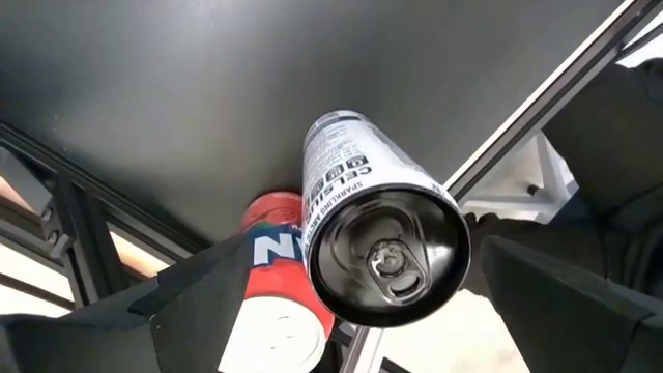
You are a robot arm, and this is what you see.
Prompt: Which of the red soda can at pixel <284, 324> or the white soda can at pixel <387, 234> would a right-to-left scan of the image pass over second?
Response: the red soda can

Prompt: Would a robot that believes the red soda can at pixel <284, 324> is further right than the white soda can at pixel <387, 234> in this view be mistaken?
Response: yes

